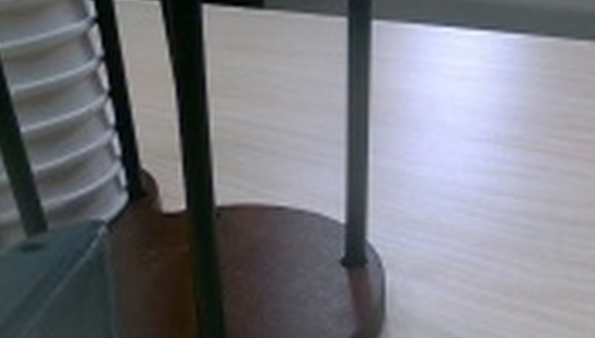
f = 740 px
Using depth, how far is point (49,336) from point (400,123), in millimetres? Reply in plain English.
The real-world distance between point (49,336) and point (400,123) is approximately 307 millimetres.

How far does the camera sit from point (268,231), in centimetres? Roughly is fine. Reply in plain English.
The z-distance from the camera to point (268,231) is 25 centimetres.

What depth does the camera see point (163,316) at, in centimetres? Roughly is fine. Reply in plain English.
Seen from the camera, point (163,316) lies at a depth of 21 centimetres.

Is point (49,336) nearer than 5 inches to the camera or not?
yes

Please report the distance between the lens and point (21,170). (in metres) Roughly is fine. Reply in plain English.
The z-distance from the camera to point (21,170) is 0.20 metres.

